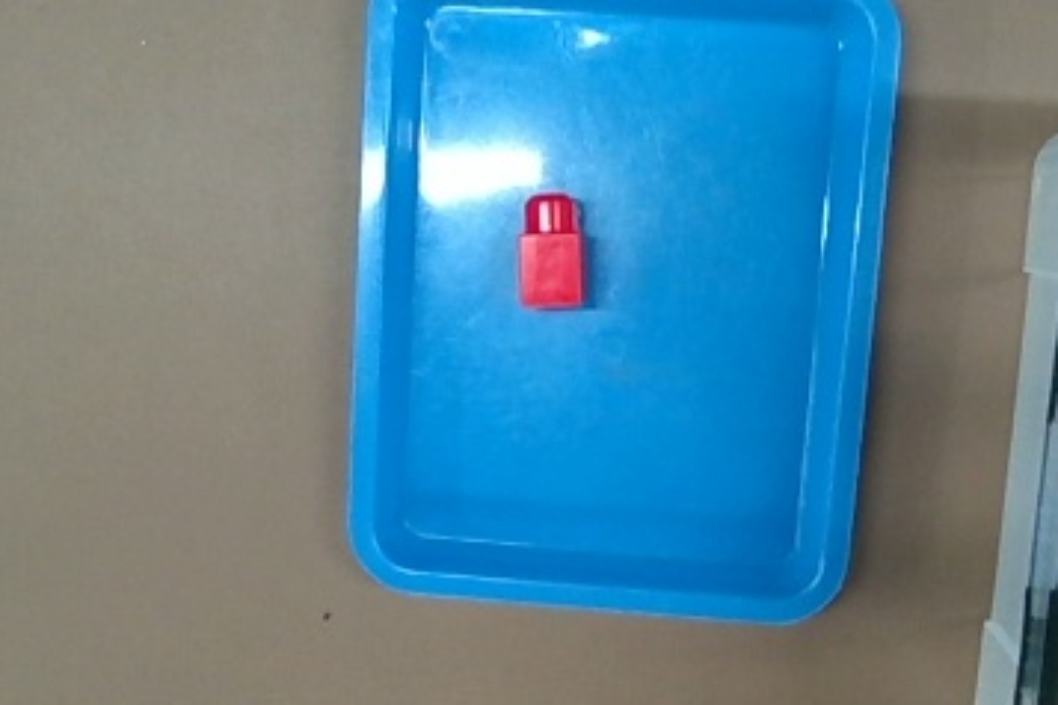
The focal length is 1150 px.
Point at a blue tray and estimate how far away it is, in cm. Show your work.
Position in the image: (641, 451)
Edges: (358, 265), (876, 299)
Size in pixels = √((876 - 358)² + (299 - 265)²) = 519 px
True size ≈ 26.7 cm
Depth = focal length × true size / size in pixels = 1150 × 26.7 / 519 = 59.2 cm
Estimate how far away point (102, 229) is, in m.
0.62
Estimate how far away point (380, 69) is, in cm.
57.8
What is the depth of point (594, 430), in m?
0.63
